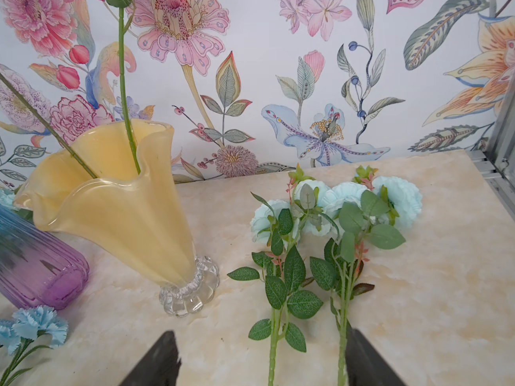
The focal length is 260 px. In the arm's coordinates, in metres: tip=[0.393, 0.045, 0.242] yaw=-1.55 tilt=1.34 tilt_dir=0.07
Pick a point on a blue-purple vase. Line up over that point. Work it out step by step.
Blue-purple vase: at (0, 250)
Where the gripper would land: below the picture
Gap right in the picture ≈ -0.386 m
Gap up in the picture ≈ 0.190 m
Picture right, in the arm's axes = (cos(yaw), sin(yaw)) = (cos(-1.55), sin(-1.55)) = (0.021, -1.000)
Picture up, in the arm's axes = (-sin(yaw), cos(yaw)) = (1.000, 0.021)
Move = gap right × picture right + gap up × picture up = -0.386 × (0.021, -1.000) + 0.190 × (1.000, 0.021) = (0.182, 0.390) m
New position = tip + move = (0.393, 0.045) + (0.182, 0.390) = (0.575, 0.435) m
Length of the move = √(0.182² + 0.390²) = 0.430 m
Lined up before the move (within 0.02 m)? 0.430 ≥ 0.02, so no
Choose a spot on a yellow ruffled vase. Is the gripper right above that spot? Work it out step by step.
Yellow ruffled vase: at (120, 210)
Where the gripper would land: below the picture
Gap right in the picture ≈ -0.130 m
Gap up in the picture ≈ 0.128 m
Picture right, in the arm's axes = (cos(yaw), sin(yaw)) = (cos(-1.55), sin(-1.55)) = (0.021, -1.000)
Picture up, in the arm's axes = (-sin(yaw), cos(yaw)) = (1.000, 0.021)
Move = gap right × picture right + gap up × picture up = -0.130 × (0.021, -1.000) + 0.128 × (1.000, 0.021) = (0.125, 0.133) m
New position = tip + move = (0.393, 0.045) + (0.125, 0.133) = (0.518, 0.178) m
Length of the move = √(0.125² + 0.133²) = 0.183 m
Lined up (within 0.02 m)? 0.183 ≥ 0.02, so no
